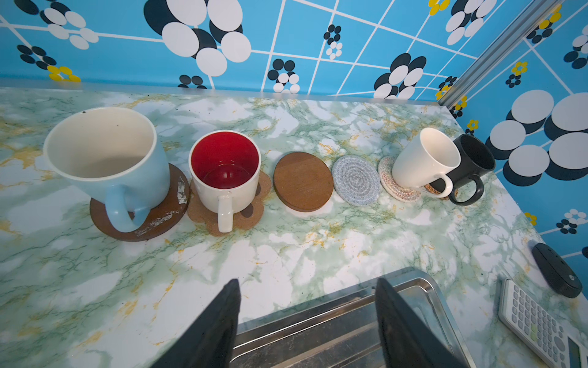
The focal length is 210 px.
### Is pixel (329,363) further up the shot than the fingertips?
No.

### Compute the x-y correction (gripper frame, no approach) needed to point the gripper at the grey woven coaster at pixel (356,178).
In the tool frame, pointing the fingers straight at the grey woven coaster at pixel (356,178) calls for a shift of 0.105 m to the right and 0.106 m down.

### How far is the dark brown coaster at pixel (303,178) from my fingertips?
The distance from the fingertips to the dark brown coaster at pixel (303,178) is 0.281 m.

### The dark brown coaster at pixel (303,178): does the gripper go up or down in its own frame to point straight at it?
To aim directly at the dark brown coaster at pixel (303,178), the end effector must shift, in its own frame, down.

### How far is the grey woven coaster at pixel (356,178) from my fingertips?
The distance from the fingertips to the grey woven coaster at pixel (356,178) is 0.334 m.

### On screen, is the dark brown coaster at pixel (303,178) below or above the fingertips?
The dark brown coaster at pixel (303,178) appears above the fingertips in the photo.

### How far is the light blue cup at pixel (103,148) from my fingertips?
The distance from the fingertips to the light blue cup at pixel (103,148) is 0.280 m.

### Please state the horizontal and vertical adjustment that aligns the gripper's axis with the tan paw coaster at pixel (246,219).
In the tool frame, pointing the fingers straight at the tan paw coaster at pixel (246,219) calls for a shift of 0.088 m to the left and 0.113 m down.

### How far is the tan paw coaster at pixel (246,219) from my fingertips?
The distance from the fingertips to the tan paw coaster at pixel (246,219) is 0.238 m.

